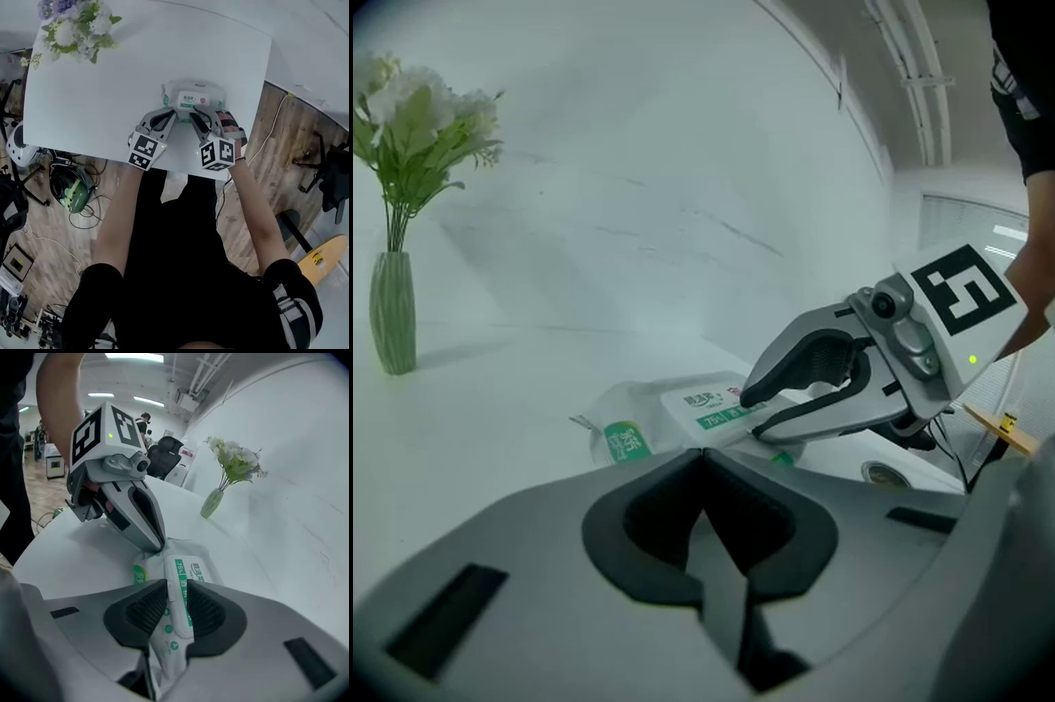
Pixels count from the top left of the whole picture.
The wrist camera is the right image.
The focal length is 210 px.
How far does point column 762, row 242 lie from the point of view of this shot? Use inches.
Looks like 25.0 in.
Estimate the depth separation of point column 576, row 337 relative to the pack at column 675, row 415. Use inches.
Just about 8.9 in.
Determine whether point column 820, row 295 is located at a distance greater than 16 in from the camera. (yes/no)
Yes.
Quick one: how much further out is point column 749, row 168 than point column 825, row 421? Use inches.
15.6 in.
